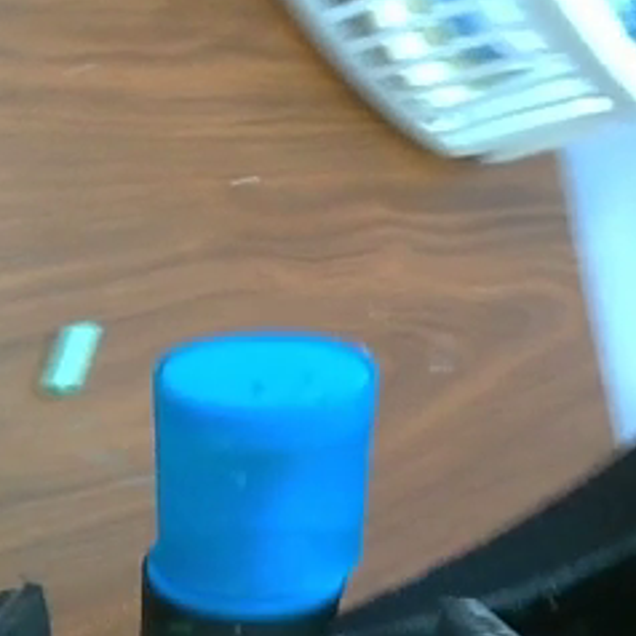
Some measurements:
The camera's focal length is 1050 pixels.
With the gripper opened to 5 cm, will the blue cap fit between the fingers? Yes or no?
Yes.

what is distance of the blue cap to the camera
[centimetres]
The depth at the blue cap is 12.1 cm.

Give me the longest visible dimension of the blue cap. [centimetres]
The estimated length of the blue cap is 3.8 cm.

